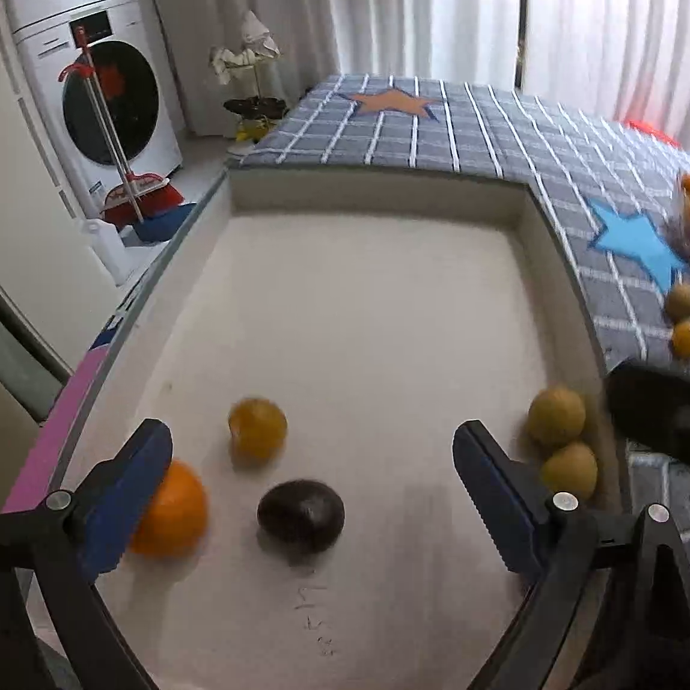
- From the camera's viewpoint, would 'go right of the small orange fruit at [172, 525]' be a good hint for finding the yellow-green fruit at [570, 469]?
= yes
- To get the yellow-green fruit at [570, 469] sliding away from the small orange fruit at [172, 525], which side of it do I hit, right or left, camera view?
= left
